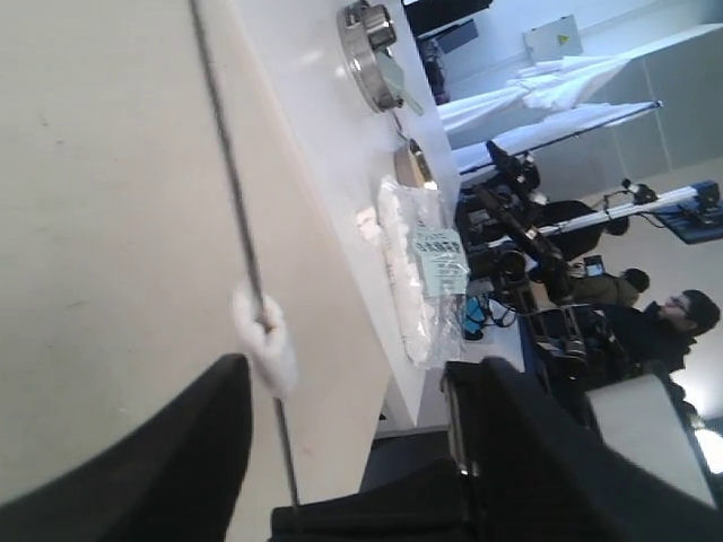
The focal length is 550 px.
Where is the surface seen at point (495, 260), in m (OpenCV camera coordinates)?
(0.307, 0.035, 1.261)

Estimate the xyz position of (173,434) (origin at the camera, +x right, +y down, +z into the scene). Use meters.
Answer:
(-0.028, 0.028, 0.083)

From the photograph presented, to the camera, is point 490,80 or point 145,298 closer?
point 145,298

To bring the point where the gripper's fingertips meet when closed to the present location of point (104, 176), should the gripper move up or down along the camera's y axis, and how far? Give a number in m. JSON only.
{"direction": "up", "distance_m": 0.073}

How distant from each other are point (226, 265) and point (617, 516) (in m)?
0.391

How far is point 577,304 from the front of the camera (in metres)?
1.253

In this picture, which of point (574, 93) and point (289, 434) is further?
point (574, 93)

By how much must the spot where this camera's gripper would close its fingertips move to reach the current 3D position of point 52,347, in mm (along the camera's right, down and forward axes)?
(-150, 18, 152)

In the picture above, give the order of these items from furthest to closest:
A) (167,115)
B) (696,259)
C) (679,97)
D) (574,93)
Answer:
(679,97)
(696,259)
(574,93)
(167,115)

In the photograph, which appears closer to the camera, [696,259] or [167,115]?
[167,115]

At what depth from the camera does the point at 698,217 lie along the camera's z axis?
1.416m

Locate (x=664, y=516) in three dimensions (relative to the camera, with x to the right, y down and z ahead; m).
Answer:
(0.035, 0.031, 0.064)

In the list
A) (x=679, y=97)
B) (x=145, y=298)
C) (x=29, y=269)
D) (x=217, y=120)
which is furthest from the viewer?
(x=679, y=97)

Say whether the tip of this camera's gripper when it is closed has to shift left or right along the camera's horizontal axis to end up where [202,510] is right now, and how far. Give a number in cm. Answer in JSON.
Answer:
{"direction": "left", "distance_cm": 2.6}

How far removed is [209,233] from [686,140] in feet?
17.856

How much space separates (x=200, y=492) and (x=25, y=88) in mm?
297

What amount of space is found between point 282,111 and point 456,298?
0.433 m

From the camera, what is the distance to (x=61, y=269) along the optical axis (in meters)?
0.291

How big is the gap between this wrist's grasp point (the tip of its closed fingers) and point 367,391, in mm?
505

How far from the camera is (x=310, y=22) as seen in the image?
0.831 meters

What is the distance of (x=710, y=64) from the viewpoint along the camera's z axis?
4667mm

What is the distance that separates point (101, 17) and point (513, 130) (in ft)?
10.996

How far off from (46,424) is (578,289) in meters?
1.186

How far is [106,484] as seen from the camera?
0.070m

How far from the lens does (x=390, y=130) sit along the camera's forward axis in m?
1.118

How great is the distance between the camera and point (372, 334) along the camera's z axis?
0.673 m

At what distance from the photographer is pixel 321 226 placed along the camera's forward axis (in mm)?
634
